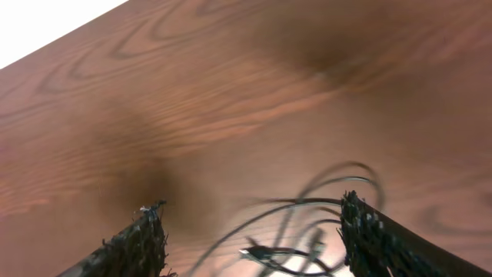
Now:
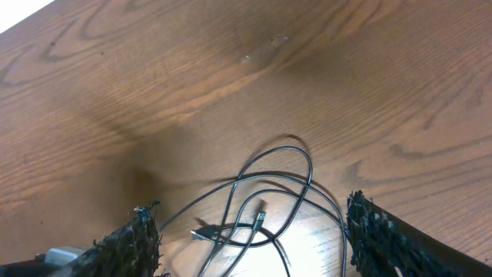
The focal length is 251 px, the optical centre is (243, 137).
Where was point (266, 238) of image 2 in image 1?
[320, 270]
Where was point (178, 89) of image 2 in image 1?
[242, 100]
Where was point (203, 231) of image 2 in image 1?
[252, 251]
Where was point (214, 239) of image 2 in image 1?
[264, 262]
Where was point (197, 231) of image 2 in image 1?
[247, 250]
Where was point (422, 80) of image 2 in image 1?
out of view
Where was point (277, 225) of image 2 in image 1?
[333, 258]
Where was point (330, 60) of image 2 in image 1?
[416, 87]
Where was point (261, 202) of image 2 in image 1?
[320, 231]
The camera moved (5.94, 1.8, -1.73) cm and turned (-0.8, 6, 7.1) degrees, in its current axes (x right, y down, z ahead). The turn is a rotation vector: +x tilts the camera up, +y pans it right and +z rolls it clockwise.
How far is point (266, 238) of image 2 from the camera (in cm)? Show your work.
Same point in image 1: (320, 270)
Lens distortion: small
Corrected for the turn = (320, 270) rotated by (0.8, -6, -7.1) degrees = (307, 253)
Parallax in x = 307 - 266 = 41 px
Pixels from centre = 307 - 243 = 64 px
Depth = (focal length × move right - pixels from centre × move ahead) / parallax = (251 × 5.94 - 64 × (-1.73)) / 41 = (1490.94 - (-110.72)) / 41 = 1601.66 / 41 = 39.1 cm
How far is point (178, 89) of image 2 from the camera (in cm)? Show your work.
Same point in image 1: (242, 100)
Lens distortion: small
Corrected for the turn = (242, 100) rotated by (0.8, -6, -7.1) degrees = (211, 98)
Parallax in x = 211 - 178 = 33 px
Pixels from centre = 211 - 243 = -32 px
Depth = (focal length × move right - pixels from centre × move ahead) / parallax = (251 × 5.94 - (-32) × (-1.73)) / 33 = (1490.94 - 55.36) / 33 = 1435.58 / 33 = 43.5 cm
